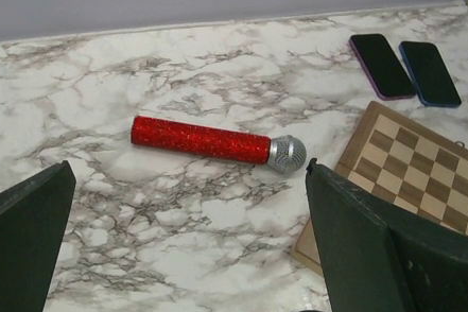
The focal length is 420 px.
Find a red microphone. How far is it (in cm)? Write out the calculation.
Pixel: (284, 154)
Edge pixels: (131, 133), (306, 157)
Apparent span = √((306 - 131)² + (157 - 133)²) = 177 px
Actual span ≈ 23.3 cm
Depth = focal length · actual span / apparent span = 420 · 23.3 / 177 = 55.3 cm
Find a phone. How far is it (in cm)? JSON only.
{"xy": [386, 74], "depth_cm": 70.5}
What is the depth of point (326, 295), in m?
0.482
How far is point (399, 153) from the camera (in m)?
0.586
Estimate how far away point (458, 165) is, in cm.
58.7
